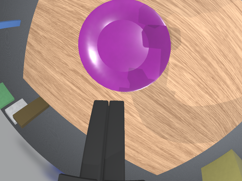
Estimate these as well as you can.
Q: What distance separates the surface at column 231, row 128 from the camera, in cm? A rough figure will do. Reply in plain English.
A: I'd say 24 centimetres.
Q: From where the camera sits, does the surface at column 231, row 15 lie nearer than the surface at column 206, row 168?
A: Yep.
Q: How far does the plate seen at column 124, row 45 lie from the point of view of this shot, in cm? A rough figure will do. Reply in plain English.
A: 24 centimetres, roughly.
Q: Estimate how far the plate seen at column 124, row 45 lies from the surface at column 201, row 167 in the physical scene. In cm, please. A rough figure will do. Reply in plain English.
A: Around 210 centimetres, point to point.
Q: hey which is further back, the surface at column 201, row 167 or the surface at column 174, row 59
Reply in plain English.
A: It would be the surface at column 201, row 167.
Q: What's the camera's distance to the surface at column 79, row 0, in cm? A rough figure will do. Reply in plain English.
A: About 22 centimetres.
